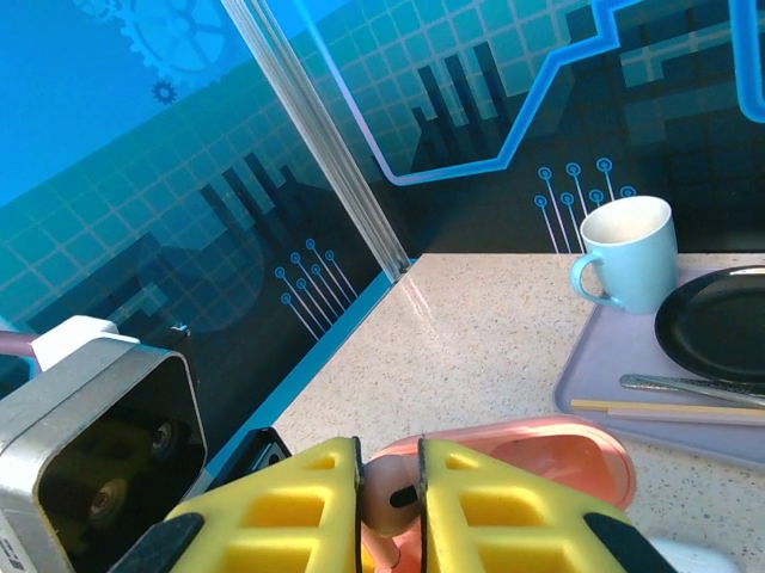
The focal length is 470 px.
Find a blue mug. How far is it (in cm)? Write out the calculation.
Location: (641, 221)
Opposite edges: (624, 198), (624, 309)
Size in pixels = 309 - 198 = 111 px
Physical size ≈ 11.7 cm
Depth = focal length × physical size / size in pixels = 470 × 11.7 / 111 = 49.5 cm
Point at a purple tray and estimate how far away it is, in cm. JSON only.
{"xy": [617, 345], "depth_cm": 47.5}
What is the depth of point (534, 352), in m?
0.529
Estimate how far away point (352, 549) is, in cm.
6.4
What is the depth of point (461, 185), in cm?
68.2
